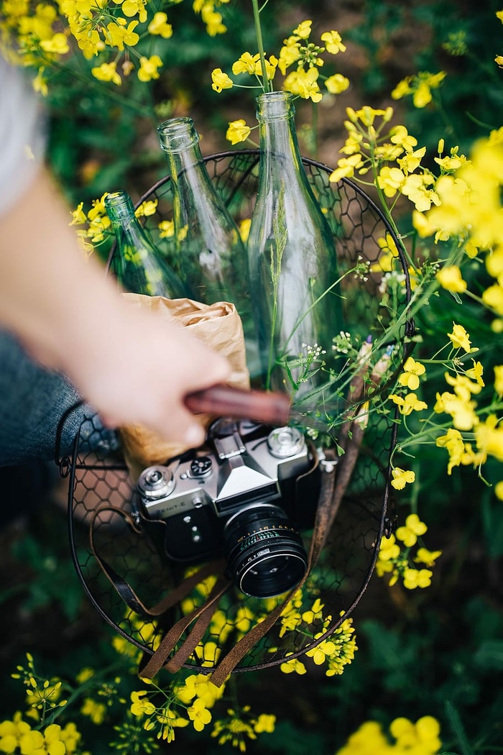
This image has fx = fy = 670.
How far from the camera would you say the wire mesh basket is (inches)? 23.3 inches
Is the brown paper bag less than 32 inches away from where the picture was taken? Yes
If I'm looking through this camera, how far away is the camera lens (inches)? 18.3 inches
Of the spot at [116, 359] and the green glass bottle seen at [291, 259], which is a longer way from the camera? The green glass bottle seen at [291, 259]
How much distance separates the camera from the vintage film camera (inches)? 19.9 inches
What is the Euclidean distance between the wire mesh basket seen at [359, 497] and the green glass bottle seen at [291, 259] (inches)? 8.5 inches
the depth at the spot at [23, 325] (inches)? 17.2 inches
